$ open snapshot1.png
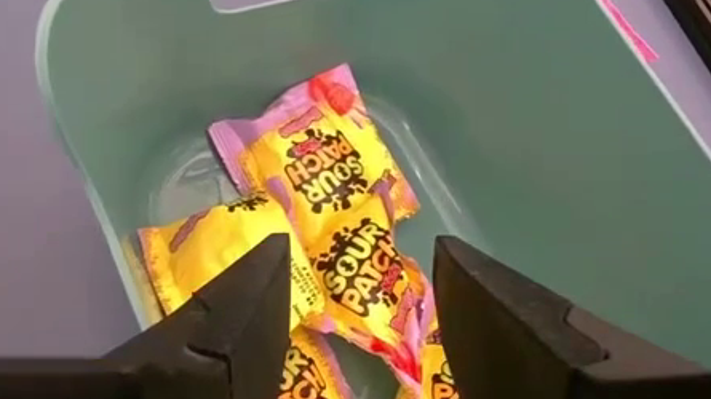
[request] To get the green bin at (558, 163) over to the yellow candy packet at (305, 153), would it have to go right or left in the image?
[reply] Left
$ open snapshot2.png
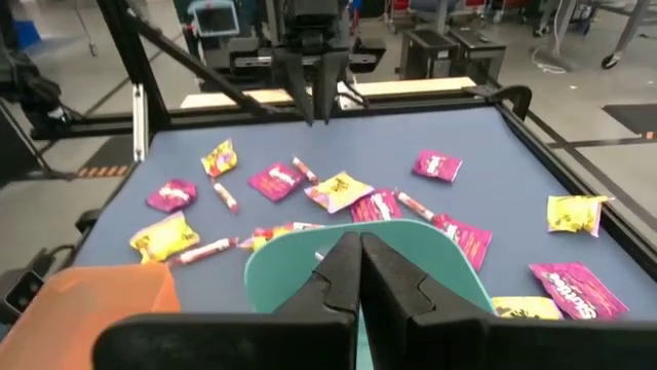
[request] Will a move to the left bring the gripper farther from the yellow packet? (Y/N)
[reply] N
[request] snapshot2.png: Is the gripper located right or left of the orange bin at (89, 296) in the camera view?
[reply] Right
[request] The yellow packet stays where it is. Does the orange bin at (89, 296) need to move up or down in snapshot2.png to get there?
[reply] Up
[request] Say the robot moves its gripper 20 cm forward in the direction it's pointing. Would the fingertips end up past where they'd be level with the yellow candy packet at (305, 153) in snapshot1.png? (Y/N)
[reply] Y
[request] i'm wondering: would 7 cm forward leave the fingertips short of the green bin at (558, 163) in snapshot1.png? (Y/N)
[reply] Y
